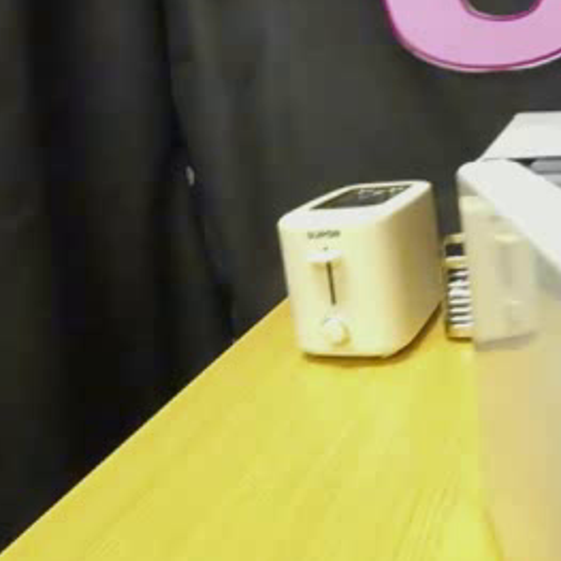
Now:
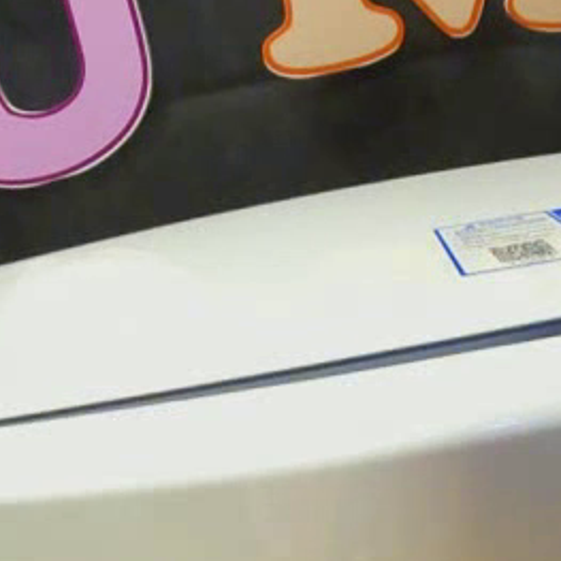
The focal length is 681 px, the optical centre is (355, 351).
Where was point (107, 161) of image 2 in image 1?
[550, 63]
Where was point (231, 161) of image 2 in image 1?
out of view
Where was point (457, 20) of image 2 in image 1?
out of view
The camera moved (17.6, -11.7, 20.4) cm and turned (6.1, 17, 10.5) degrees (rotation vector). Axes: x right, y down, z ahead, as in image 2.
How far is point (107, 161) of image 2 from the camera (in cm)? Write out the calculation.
In image 1: (550, 63)
Lens distortion: too large to triangulate
Depth by eye ≈ 57.5 cm
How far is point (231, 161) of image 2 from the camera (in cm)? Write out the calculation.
In image 1: out of view, so can't triangulate
Depth by eye ≈ 56.7 cm
